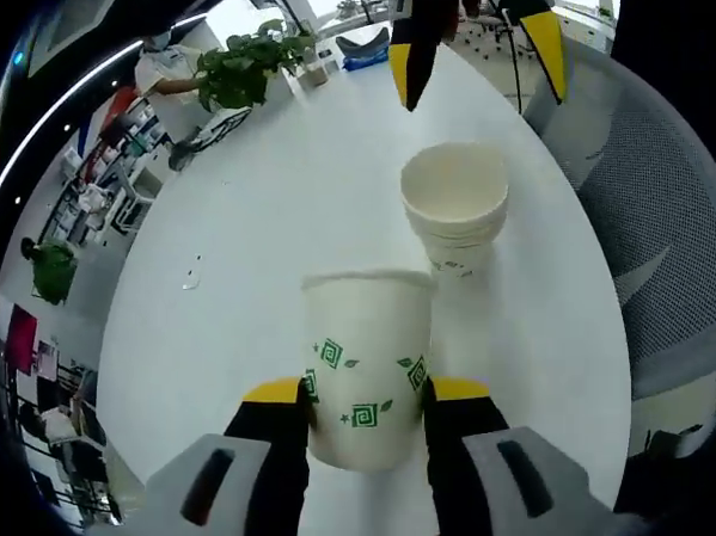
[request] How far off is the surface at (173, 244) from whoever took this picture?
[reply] About 48.0 cm
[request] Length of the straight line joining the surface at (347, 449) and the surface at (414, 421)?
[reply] About 3.0 cm
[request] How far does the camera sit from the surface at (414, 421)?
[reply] About 8.9 cm
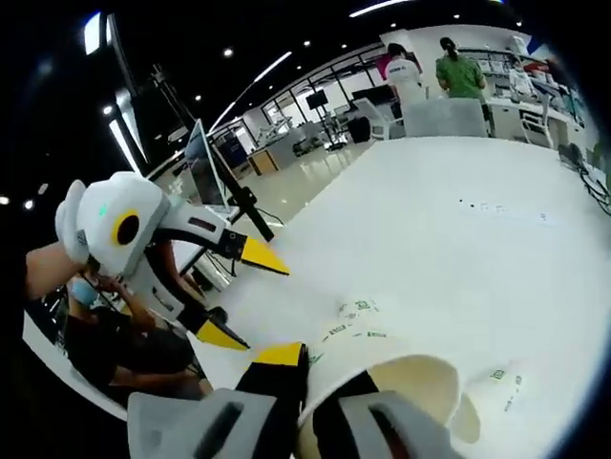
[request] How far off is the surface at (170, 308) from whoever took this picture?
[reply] About 14.2 cm
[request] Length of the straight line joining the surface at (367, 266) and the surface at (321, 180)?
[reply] About 281.1 cm
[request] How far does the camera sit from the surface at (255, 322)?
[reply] About 37.4 cm
